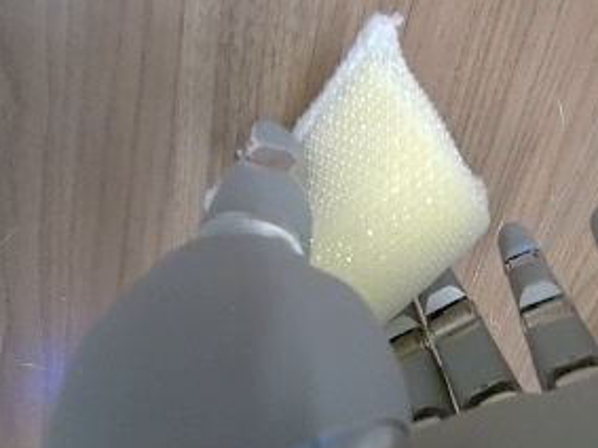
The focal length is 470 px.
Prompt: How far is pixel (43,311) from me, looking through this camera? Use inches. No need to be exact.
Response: 9 in

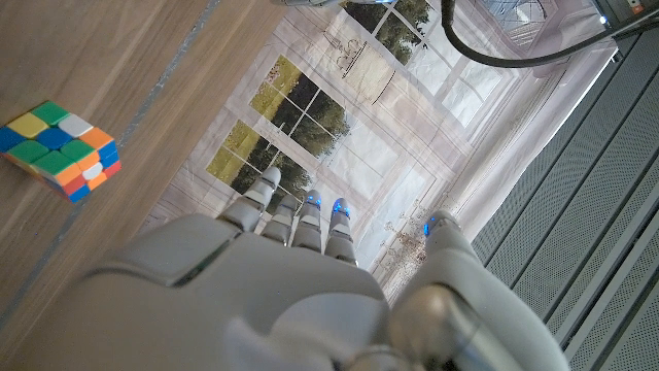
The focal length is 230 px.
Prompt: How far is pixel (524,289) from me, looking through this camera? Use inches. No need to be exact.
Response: 48 in

